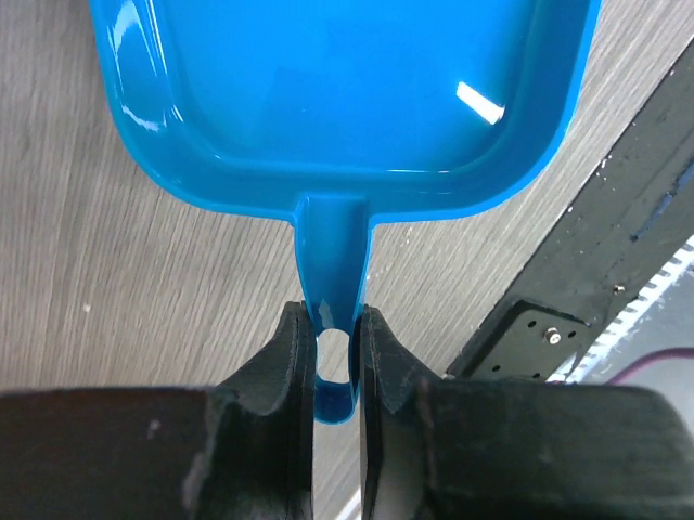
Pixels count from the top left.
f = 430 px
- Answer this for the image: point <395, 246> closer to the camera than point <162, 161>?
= no
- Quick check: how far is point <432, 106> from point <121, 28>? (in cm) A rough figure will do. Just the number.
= 8
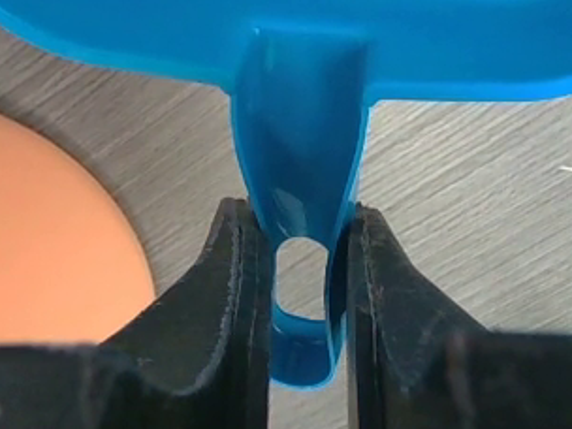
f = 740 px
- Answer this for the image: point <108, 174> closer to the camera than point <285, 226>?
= no
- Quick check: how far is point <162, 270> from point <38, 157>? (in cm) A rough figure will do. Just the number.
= 9
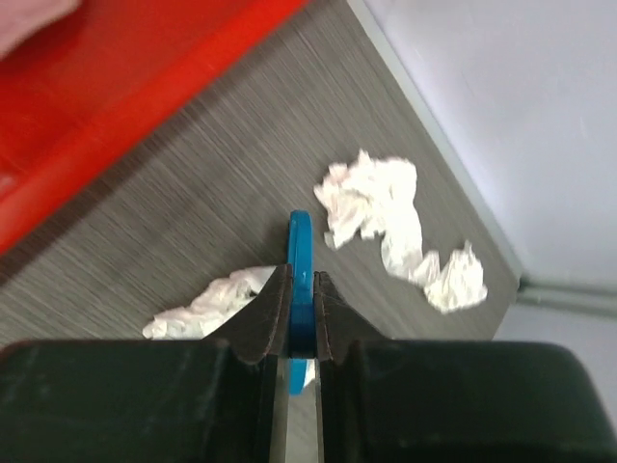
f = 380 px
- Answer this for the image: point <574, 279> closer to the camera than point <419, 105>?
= no
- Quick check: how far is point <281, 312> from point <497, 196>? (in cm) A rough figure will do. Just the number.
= 37
